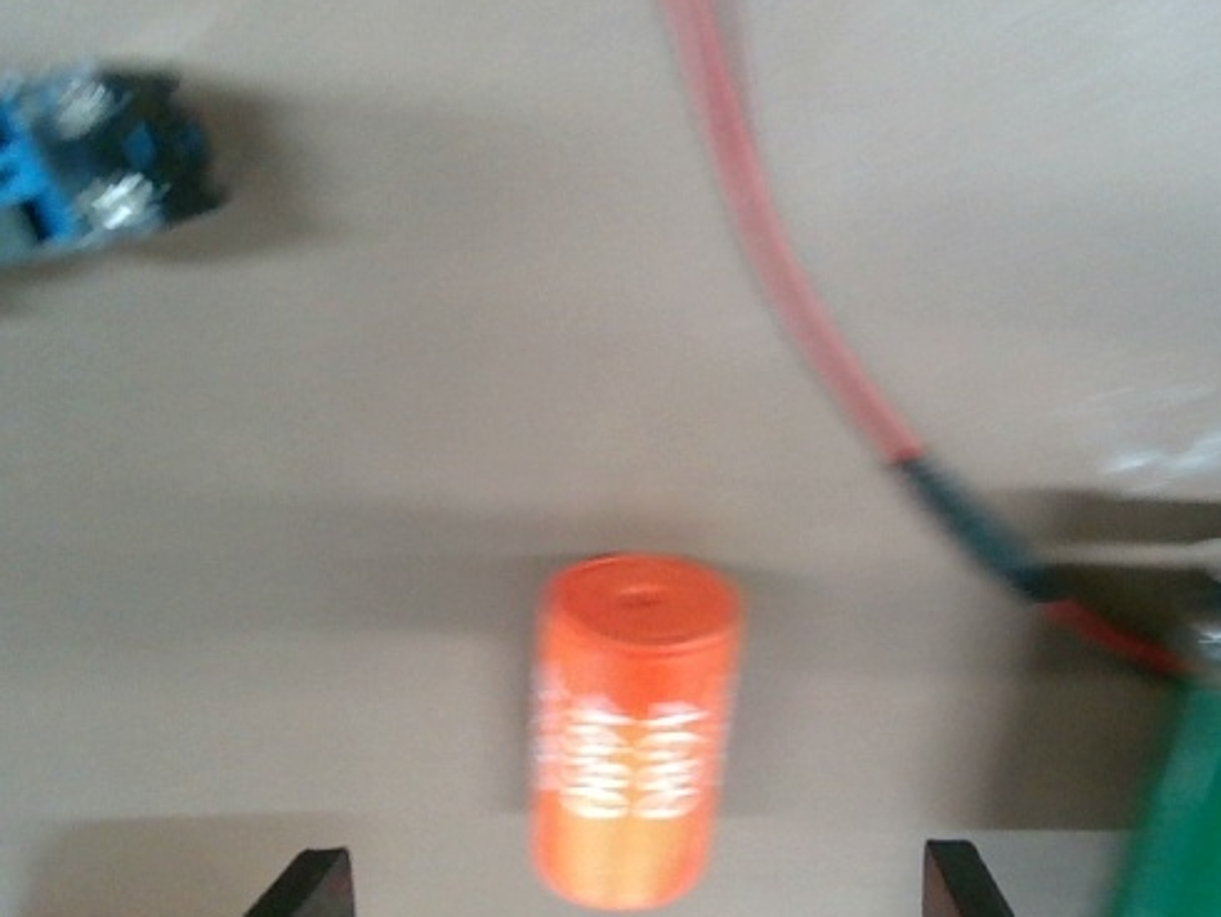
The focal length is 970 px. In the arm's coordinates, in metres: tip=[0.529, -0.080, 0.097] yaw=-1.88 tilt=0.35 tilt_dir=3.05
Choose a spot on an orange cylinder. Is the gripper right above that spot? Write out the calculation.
Orange cylinder: at (639, 629)
Where the gripper would land: (637, 666)
Offset right in the picture ≈ 0.001 m
Offset up in the picture ≈ 0.004 m
Picture right, in the arm's axes = (cos(yaw), sin(yaw)) = (cos(-1.88), sin(-1.88)) = (-0.304, -0.953)
Picture up, in the arm's axes = (-sin(yaw), cos(yaw)) = (0.953, -0.304)
Move = offset right * picture right + offset up * picture up = 0.001 * (-0.304, -0.953) + 0.004 * (0.953, -0.304) = (0.004, -0.002) m
Goal = tip + move = (0.529, -0.080) + (0.004, -0.002) = (0.533, -0.082) m
Length of the move = sqrt(0.004^2 + (-0.002)^2) = 0.004 m
Lined up (within 0.02 m)? 0.004 < 0.02, so yes
